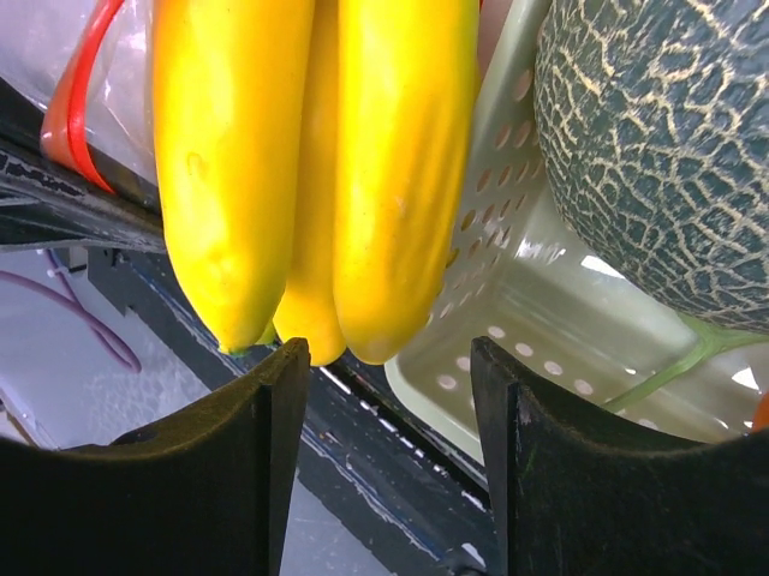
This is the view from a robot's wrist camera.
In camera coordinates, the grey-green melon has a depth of eight centimetres.
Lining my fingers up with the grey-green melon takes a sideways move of five centimetres right.
